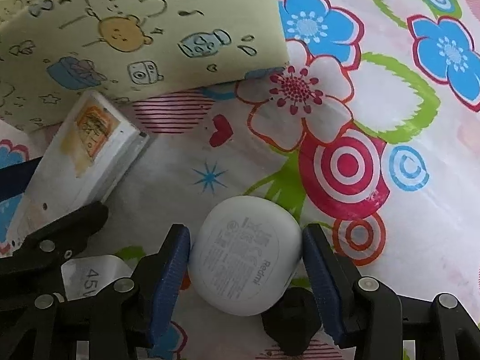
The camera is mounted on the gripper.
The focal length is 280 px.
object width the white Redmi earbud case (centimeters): 4.3
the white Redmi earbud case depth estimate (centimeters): 10.6
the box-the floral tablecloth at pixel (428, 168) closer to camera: box
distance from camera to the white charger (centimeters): 11.3
